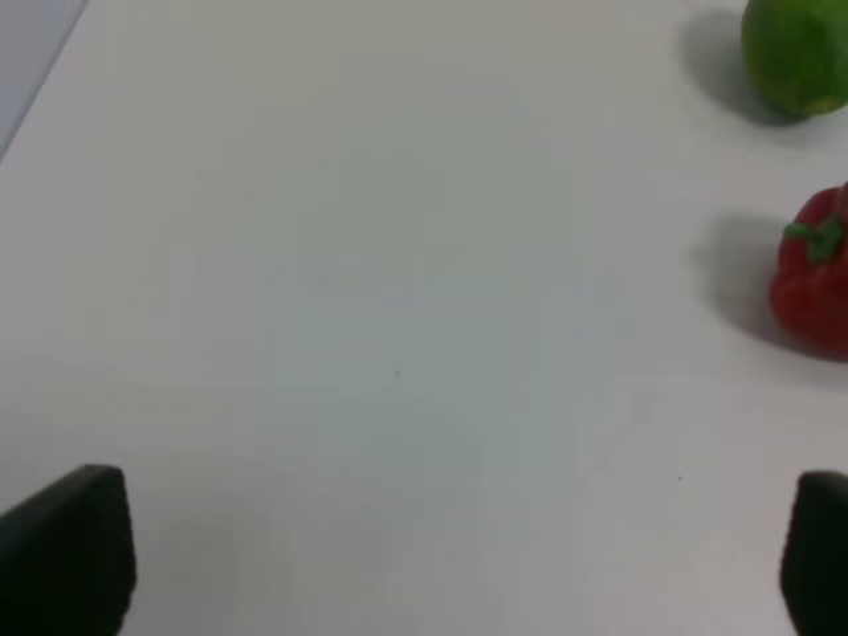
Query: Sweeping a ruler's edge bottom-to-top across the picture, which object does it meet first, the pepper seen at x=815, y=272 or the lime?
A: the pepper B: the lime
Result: A
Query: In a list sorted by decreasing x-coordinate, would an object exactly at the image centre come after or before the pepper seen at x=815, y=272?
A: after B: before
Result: A
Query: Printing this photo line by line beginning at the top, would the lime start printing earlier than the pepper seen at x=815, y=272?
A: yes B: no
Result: A
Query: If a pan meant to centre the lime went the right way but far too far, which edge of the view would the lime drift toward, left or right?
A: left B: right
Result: A
